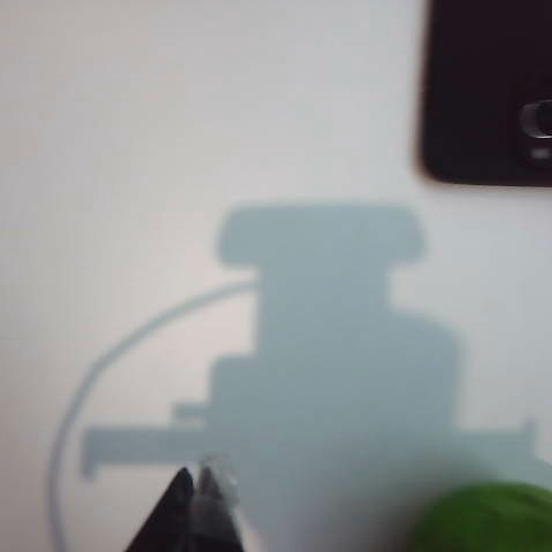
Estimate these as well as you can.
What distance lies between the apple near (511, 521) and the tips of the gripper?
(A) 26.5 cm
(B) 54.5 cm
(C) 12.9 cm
C
